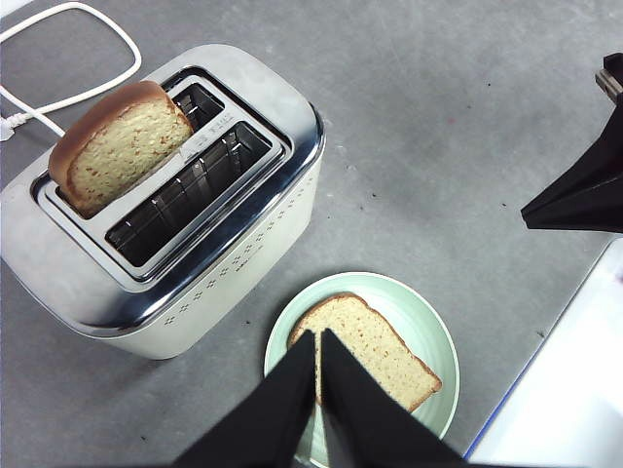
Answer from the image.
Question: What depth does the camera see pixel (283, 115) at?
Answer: 14.4 inches

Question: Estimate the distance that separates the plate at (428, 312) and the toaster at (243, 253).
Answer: 8.3 inches

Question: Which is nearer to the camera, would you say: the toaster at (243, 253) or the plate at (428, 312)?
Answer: the toaster

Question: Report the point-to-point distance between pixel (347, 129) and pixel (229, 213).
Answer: 12.0 inches

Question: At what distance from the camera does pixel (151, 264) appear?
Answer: 12.3 inches

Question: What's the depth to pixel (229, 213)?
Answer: 13.1 inches

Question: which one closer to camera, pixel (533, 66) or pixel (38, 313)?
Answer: pixel (38, 313)

